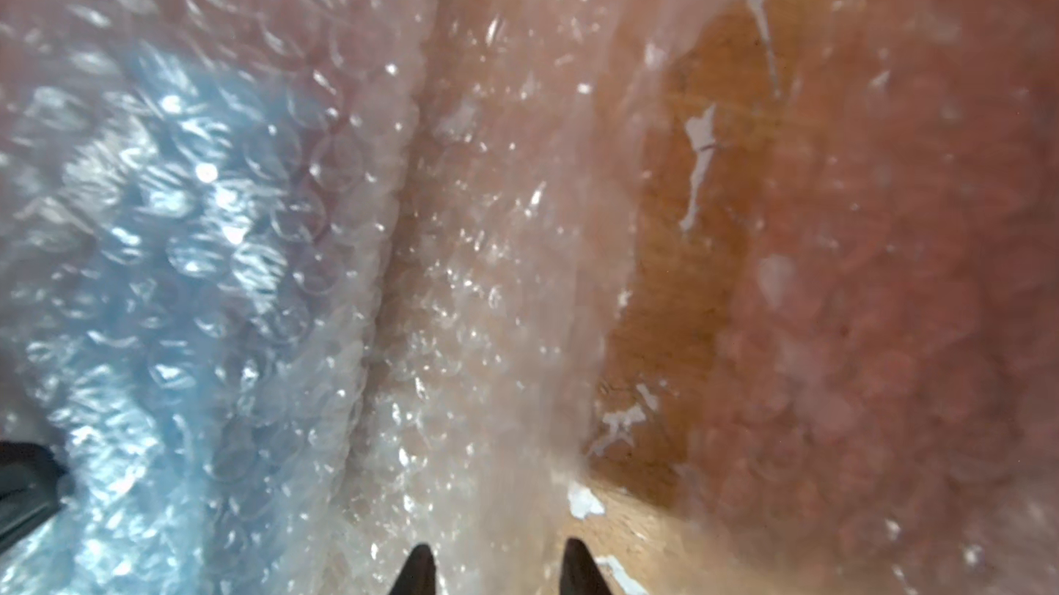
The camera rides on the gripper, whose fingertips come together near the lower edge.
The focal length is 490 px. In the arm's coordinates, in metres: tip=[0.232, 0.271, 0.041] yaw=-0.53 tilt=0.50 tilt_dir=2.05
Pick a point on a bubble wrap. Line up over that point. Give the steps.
Bubble wrap: at (953, 456)
Where the gripper would land: (546, 500)
Gap right in the image ≈ 0.071 m
Gap up in the image ≈ 0.027 m
Image right, in the arm's axes = (cos(yaw), sin(yaw)) = (cos(-0.53), sin(-0.53)) = (0.863, -0.506)
Image up, in the arm's axes = (-sin(yaw), cos(yaw)) = (0.506, 0.863)
Move = gap right * image right + gap up * image up = 0.071 * (0.863, -0.506) + 0.027 * (0.506, 0.863) = (0.075, -0.013) m
Target = tip + move = (0.232, 0.271) + (0.075, -0.013) = (0.307, 0.258) m
Distance to move = sqrt(0.075^2 + (-0.013)^2) = 0.076 m
Lined up to begin with (within 0.02 m)? 0.076 >= 0.02, so no
